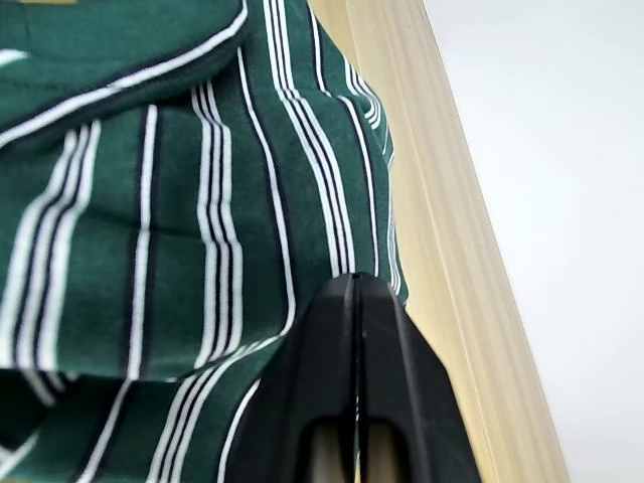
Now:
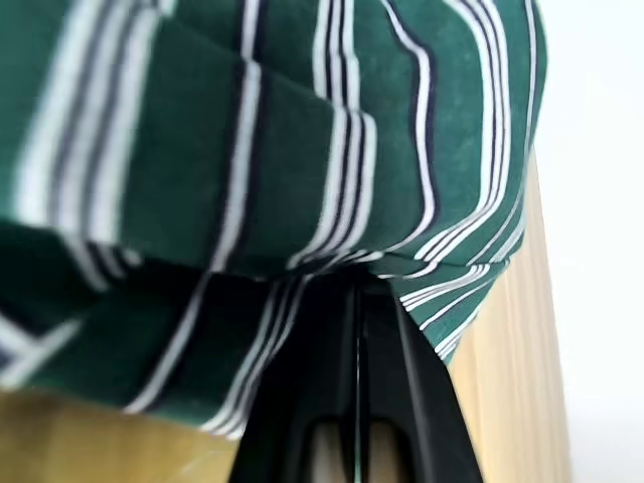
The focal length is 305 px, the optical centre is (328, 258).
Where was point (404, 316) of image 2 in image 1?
on the gripper
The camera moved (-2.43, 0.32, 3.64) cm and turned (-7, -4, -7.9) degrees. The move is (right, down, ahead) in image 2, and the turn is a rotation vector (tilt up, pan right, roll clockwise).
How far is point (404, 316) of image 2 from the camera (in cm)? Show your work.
In image 1: it moves with the camera, so can't triangulate
Depth ≈ 6.7 cm
